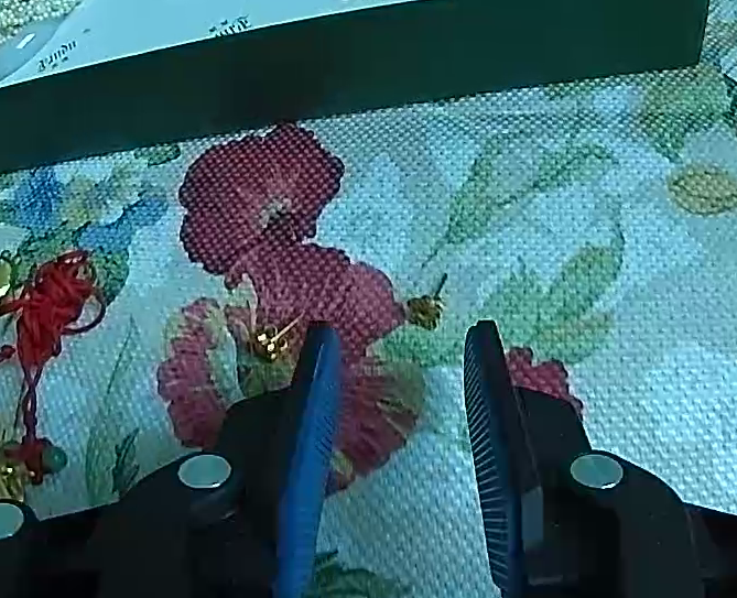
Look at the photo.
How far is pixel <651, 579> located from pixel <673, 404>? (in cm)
7.4
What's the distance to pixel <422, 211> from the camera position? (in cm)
16.6
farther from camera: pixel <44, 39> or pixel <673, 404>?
pixel <44, 39>
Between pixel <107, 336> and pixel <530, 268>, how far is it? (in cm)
10.7
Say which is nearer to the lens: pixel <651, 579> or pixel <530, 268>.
pixel <651, 579>
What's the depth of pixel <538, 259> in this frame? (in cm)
15.3
